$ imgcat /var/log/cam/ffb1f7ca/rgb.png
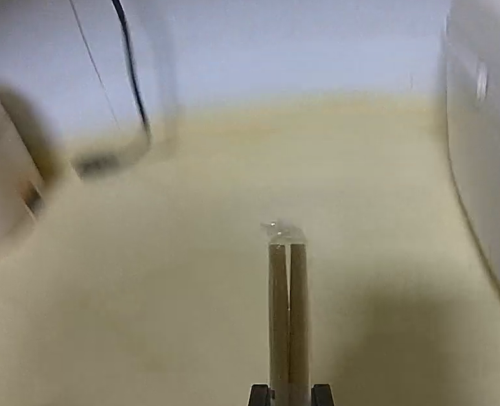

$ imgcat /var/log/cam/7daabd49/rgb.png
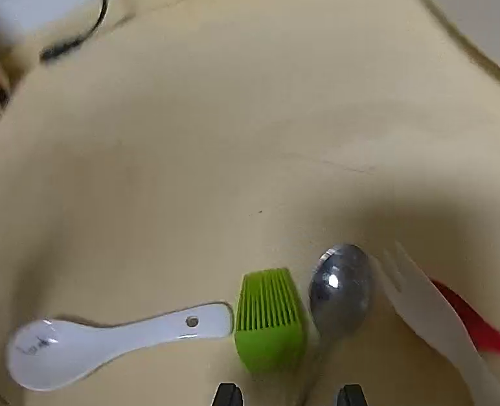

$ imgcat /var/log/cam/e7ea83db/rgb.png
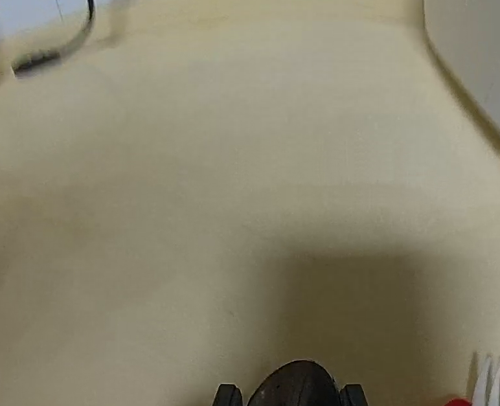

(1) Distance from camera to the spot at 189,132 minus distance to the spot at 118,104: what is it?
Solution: -4.9 centimeters
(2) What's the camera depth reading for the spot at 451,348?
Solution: 14.3 centimeters
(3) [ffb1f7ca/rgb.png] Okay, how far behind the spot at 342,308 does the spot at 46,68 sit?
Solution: 17.5 centimeters
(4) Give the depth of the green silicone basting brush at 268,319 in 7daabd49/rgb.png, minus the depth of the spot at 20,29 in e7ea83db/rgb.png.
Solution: -24.6 centimeters
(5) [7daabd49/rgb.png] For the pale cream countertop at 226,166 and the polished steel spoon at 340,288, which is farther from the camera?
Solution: the pale cream countertop
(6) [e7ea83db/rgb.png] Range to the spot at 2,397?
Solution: 15.2 centimeters
